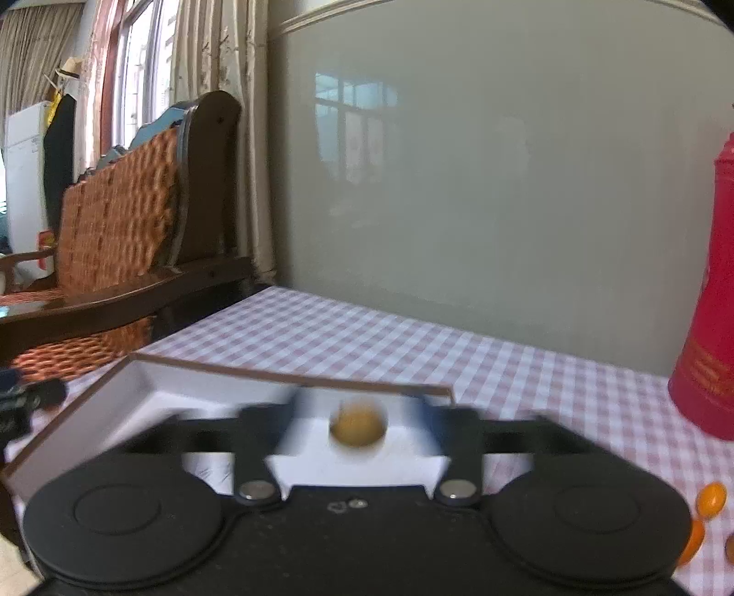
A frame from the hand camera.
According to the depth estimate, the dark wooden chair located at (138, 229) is 59.0 cm from the camera.
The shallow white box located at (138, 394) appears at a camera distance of 30.6 cm.
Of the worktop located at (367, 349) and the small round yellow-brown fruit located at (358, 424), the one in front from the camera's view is the small round yellow-brown fruit.
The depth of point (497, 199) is 42.5 cm.
